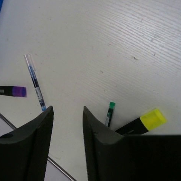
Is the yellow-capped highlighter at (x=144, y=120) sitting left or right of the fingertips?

Right.

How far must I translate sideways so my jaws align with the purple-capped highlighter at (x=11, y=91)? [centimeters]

15.6 cm to the left.

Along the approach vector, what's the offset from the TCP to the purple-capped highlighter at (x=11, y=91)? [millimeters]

Roughly 156 mm.

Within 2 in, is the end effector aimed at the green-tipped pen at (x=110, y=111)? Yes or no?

No.

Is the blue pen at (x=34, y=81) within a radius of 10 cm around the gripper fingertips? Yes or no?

No.

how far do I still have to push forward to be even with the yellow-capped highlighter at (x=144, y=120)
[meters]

Roughly 0.038 m.

